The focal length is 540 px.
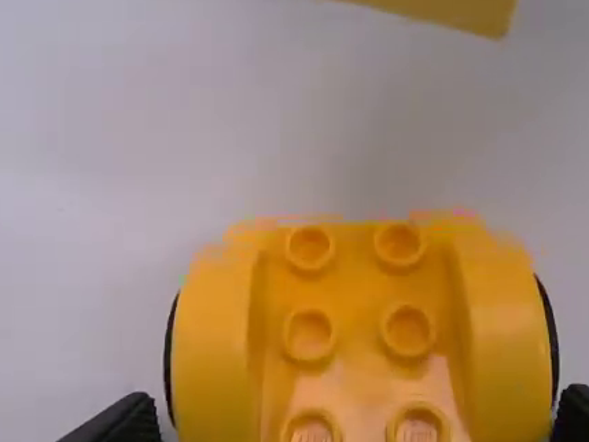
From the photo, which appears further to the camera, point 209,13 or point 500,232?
point 209,13

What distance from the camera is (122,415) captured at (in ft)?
0.276

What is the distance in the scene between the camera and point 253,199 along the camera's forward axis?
13.1 cm

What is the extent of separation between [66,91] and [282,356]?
0.367 feet

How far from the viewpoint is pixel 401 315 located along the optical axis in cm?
8.5

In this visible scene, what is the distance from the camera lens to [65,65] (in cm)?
16.5

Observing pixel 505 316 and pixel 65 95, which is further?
pixel 65 95

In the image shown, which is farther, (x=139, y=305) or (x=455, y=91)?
(x=455, y=91)

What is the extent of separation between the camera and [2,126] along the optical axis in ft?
0.503

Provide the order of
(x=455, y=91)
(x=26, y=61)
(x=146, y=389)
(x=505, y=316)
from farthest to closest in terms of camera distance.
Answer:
(x=26, y=61)
(x=455, y=91)
(x=146, y=389)
(x=505, y=316)

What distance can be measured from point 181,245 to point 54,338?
3.2cm

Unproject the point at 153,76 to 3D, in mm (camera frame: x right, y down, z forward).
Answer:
(-40, -41, 158)

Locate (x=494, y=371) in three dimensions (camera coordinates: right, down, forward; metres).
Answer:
(0.029, 0.022, 0.075)

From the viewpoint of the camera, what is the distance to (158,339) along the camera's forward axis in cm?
11.5

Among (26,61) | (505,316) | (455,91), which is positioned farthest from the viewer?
(26,61)

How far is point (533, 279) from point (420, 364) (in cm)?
2.2

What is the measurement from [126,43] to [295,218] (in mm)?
84

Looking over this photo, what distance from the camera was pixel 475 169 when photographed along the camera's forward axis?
0.129 m

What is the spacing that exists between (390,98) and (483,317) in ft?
0.272

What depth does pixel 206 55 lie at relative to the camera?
16.1cm

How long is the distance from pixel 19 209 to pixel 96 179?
0.062ft

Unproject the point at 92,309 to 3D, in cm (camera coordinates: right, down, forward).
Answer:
(-4.3, 1.9, 12.1)

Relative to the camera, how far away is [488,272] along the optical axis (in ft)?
0.267
